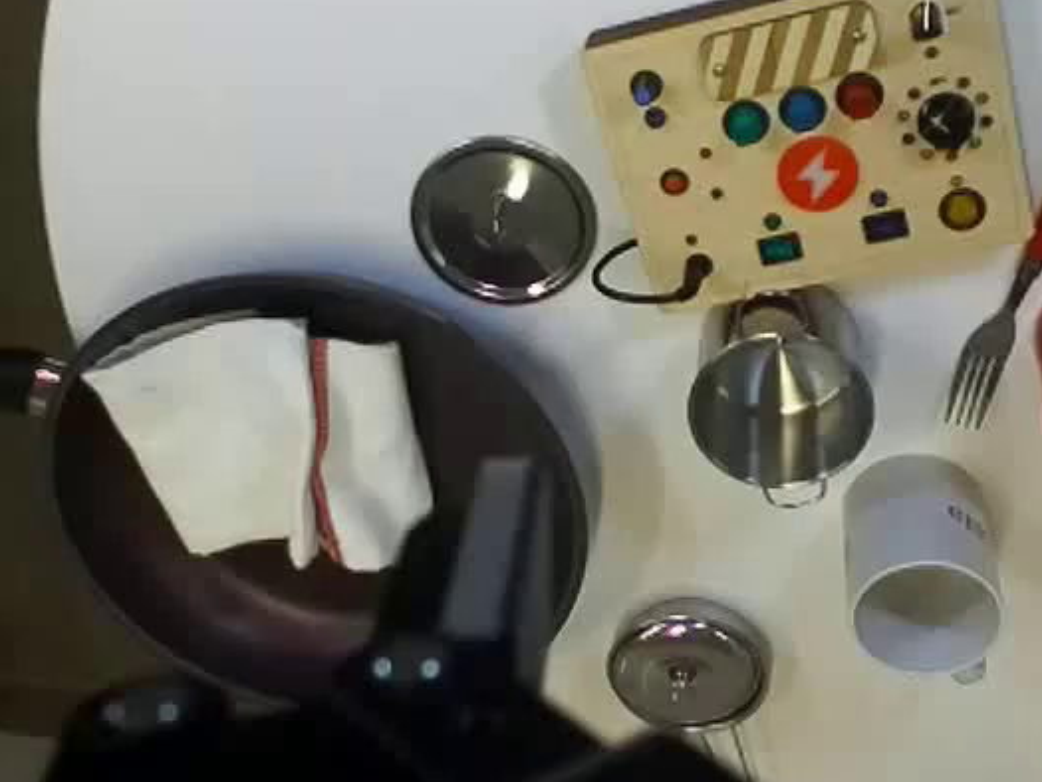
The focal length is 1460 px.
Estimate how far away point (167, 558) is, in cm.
92.2
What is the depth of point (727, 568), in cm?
88.8
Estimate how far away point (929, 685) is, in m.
0.920
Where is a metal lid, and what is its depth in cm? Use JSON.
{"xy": [501, 209], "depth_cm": 77.3}
